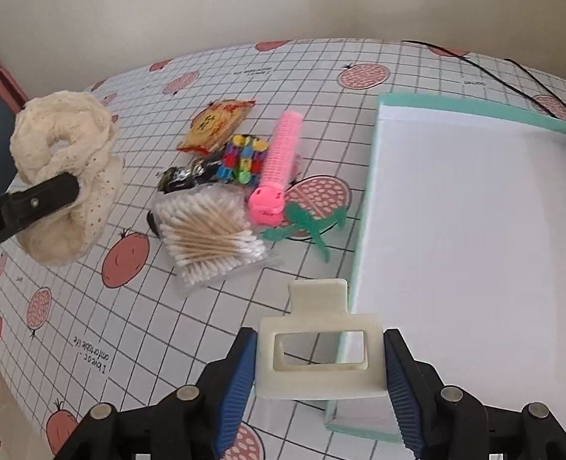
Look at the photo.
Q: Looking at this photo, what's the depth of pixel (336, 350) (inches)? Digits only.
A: 8
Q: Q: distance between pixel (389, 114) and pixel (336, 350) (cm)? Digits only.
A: 23
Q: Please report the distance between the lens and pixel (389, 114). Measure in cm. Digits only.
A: 28
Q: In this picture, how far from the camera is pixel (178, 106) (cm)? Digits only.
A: 43
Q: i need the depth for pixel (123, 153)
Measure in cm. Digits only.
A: 41
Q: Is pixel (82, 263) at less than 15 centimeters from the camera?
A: nope
